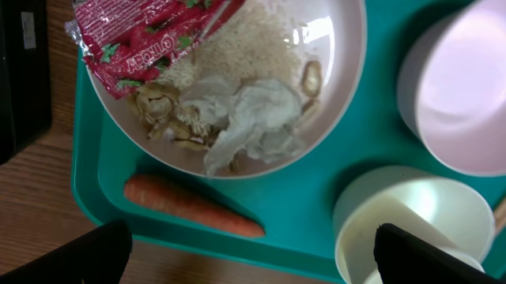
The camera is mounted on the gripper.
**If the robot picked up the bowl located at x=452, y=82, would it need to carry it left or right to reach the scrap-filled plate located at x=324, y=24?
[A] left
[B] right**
A

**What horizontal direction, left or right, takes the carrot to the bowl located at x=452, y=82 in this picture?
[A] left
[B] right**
B

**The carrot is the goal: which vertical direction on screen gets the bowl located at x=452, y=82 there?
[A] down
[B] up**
A

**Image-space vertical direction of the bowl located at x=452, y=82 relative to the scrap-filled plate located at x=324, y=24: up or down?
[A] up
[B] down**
B

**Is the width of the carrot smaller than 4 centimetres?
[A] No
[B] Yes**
B

